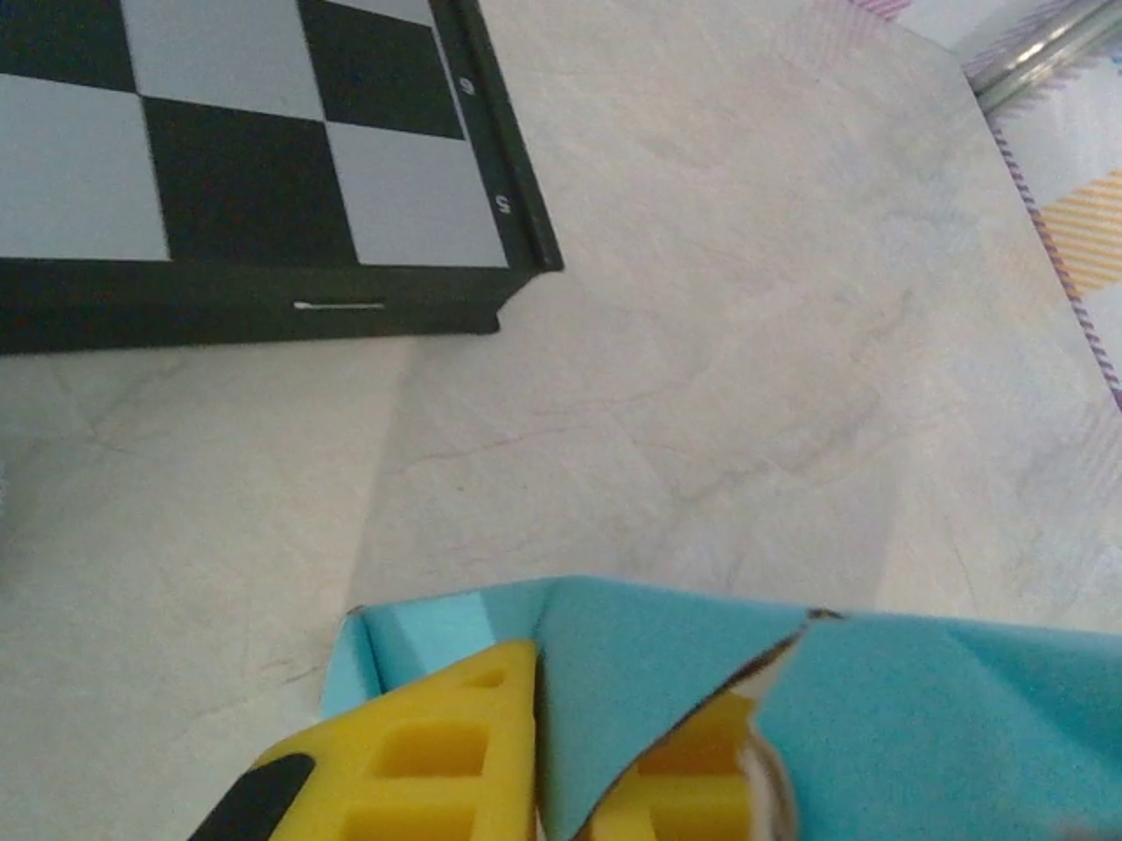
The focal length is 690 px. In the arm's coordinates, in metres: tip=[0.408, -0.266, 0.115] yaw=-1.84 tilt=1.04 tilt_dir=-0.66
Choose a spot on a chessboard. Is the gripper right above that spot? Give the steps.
Chessboard: at (305, 162)
Where the gripper would land: (343, 719)
Offset right in the image ~ -0.038 m
Offset up in the image ~ 0.117 m
Image right, in the arm's axes = (cos(yaw), sin(yaw)) = (cos(-1.84), sin(-1.84)) = (-0.266, -0.964)
Image up, in the arm's axes = (-sin(yaw), cos(yaw)) = (0.964, -0.266)
Move = offset right * image right + offset up * image up = -0.038 * (-0.266, -0.964) + 0.117 * (0.964, -0.266) = (0.123, 0.006) m
New position = tip + move = (0.408, -0.266) + (0.123, 0.006) = (0.531, -0.260) m
Distance to move = sqrt(0.123**2 + 0.006**2) = 0.123 m
Lined up (within 0.02 m)? 0.123 >= 0.02, so no
